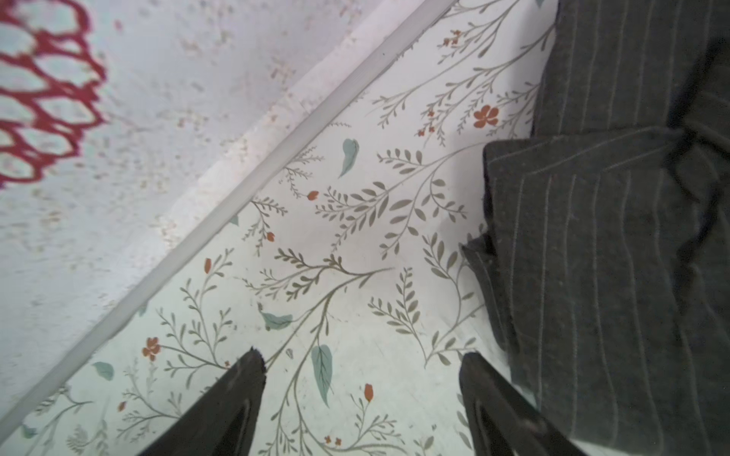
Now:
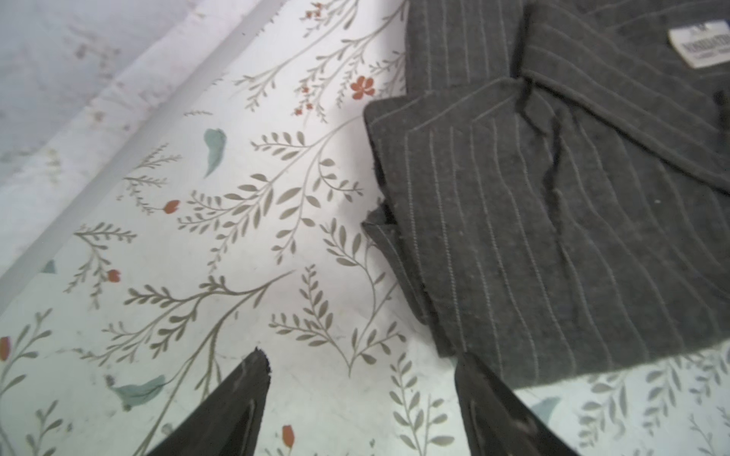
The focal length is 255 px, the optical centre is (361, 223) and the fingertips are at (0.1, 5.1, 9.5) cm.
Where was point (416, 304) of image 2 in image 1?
[499, 331]
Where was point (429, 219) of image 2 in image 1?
[529, 261]
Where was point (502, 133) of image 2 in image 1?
[637, 188]
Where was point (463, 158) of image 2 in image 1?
[581, 208]
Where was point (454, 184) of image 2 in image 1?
[564, 233]
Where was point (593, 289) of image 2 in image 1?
[710, 383]
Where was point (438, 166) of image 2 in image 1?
[550, 213]
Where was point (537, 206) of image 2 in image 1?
[661, 277]
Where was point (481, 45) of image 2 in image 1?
[634, 86]
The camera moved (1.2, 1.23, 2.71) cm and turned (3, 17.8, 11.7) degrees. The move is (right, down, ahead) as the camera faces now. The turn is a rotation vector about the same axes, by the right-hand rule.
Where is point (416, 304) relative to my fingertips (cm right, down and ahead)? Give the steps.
Same point in image 1: (499, 331)
Lens distortion: small, but non-square pixels can throw off triangulation
Depth by eye ≈ 11.6 cm
Right of the camera ≈ 2.5 cm
Down from the camera ≈ 3.5 cm
From the fingertips = (right, down, depth) - fingertips = (2.5, 3.5, 11.6) - (0.1, 5.1, 9.5) = (2.4, -1.6, 2.1) cm
Would closing now pinch that exact spot? no
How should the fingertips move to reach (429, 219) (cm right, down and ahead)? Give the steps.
Same point in image 1: (529, 261)
Lens distortion: small, but non-square pixels can throw off triangulation
Depth by eye ≈ 10.6 cm
Right of the camera = (x - centre x) × depth / focal length = (429 - 361) × 10.6 / 255 = 2.8 cm
Down from the camera = (y - centre y) × depth / focal length = (219 - 223) × 10.6 / 255 = -0.2 cm
From the fingertips = (right, down, depth) - fingertips = (2.8, -0.2, 10.6) - (0.1, 5.1, 9.5) = (2.7, -5.3, 1.1) cm
Would closing now pinch that exact spot? no
